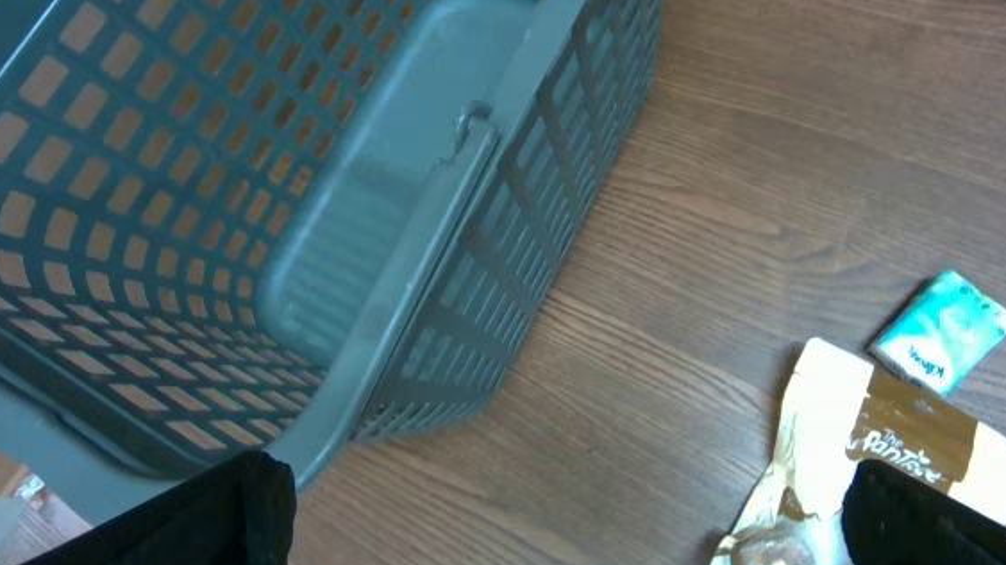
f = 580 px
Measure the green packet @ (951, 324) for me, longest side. 3.0 inches or so.
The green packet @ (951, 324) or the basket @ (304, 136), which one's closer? It's the green packet.
